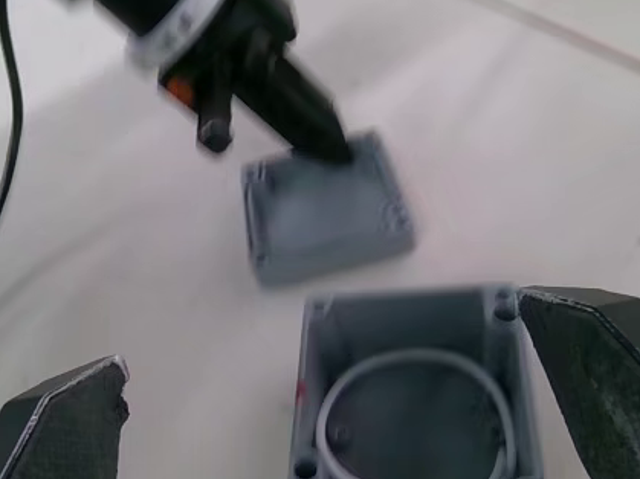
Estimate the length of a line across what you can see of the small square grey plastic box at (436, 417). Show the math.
Physical size: about 6.7 cm
Edges: (294, 417), (532, 417)
Apparent size = 532 - 294 = 238 px
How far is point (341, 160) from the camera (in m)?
0.289
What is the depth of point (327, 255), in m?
0.258
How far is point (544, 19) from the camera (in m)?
0.353
